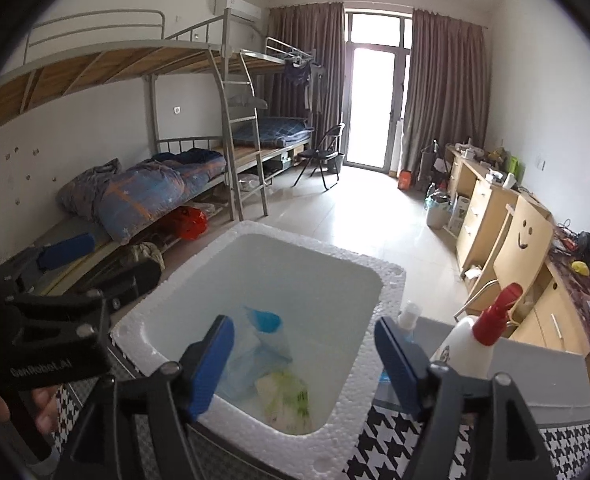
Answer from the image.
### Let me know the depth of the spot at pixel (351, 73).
approximately 2843 mm

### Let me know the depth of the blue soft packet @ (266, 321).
approximately 202 mm

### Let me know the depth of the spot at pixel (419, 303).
approximately 1338 mm

